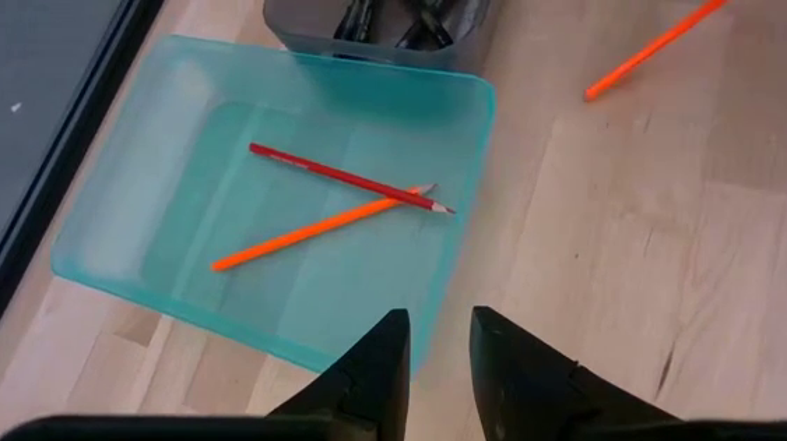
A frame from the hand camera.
Query: Which side is the orange stick at column 619, row 71 on compared to the orange pencil at column 378, row 207 in the image, right or left?
Result: right
Query: Holding the gripper in place, does the red pencil at column 263, row 151 have to shift left to align with it horizontally?
Result: no
Query: with the orange pencil at column 378, row 207 as reference, is the orange stick at column 619, row 71 up or down in the image
Result: up
